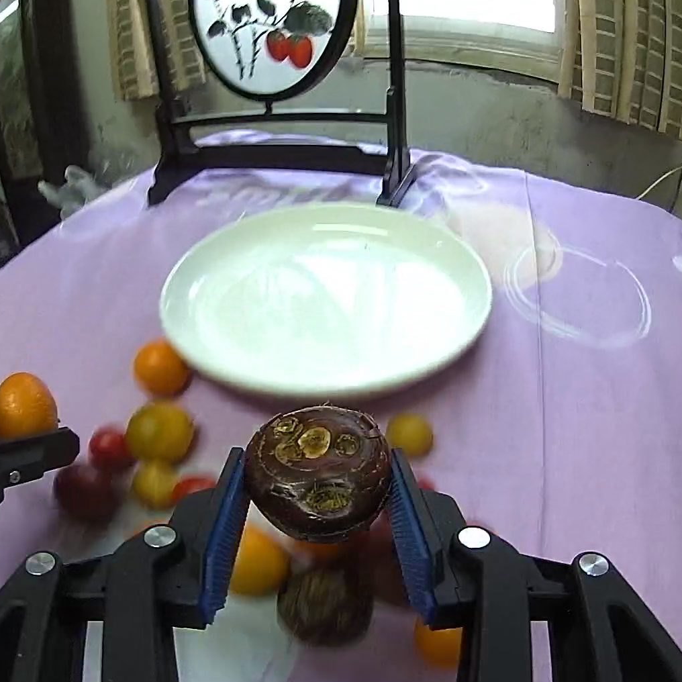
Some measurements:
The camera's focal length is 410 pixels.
A grasp on the dark brown fruit requires a jaw opening of about 3.9 centimetres.
Of the two, the round painted screen and the dark brown fruit, the farther is the round painted screen.
Between the plate and the orange, the object deeper in the scene is the plate.
